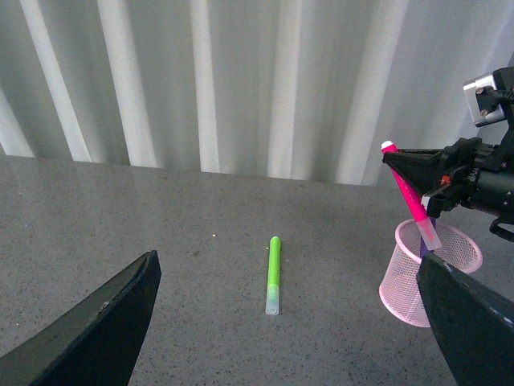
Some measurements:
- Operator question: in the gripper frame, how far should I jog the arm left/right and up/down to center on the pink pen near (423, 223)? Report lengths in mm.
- You'd move 163 millimeters to the right and 118 millimeters down.
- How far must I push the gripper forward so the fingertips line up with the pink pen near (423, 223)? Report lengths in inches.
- 7.6 inches forward.
